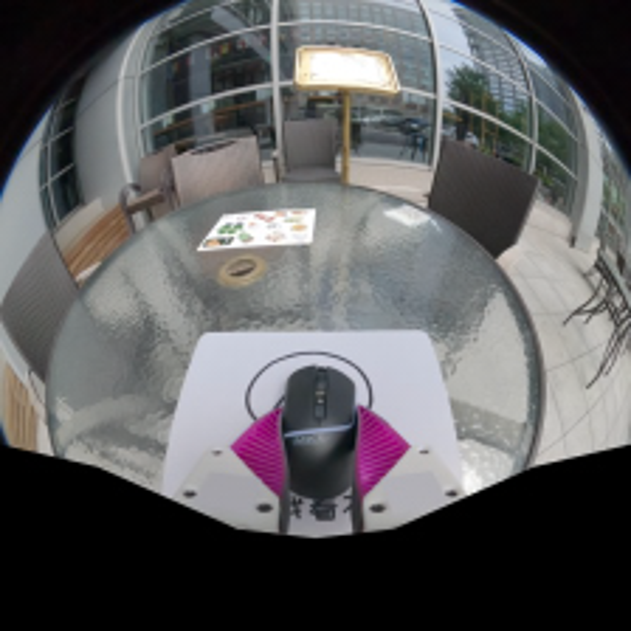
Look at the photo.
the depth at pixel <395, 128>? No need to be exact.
~211 centimeters
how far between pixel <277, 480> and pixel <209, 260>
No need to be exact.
~38 centimeters
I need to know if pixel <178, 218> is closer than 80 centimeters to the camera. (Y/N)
Y
